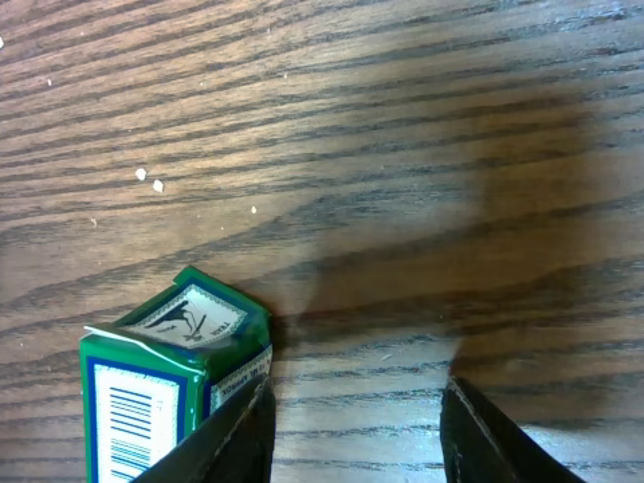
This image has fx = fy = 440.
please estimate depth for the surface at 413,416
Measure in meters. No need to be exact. It's 0.10 m away.
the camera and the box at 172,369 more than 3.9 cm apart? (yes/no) yes
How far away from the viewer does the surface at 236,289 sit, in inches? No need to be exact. Its depth is about 4 in.
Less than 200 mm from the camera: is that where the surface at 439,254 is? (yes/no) yes
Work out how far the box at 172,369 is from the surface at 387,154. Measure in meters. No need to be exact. The distance is about 0.06 m.
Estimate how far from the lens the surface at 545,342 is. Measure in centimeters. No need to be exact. 8 cm, roughly.
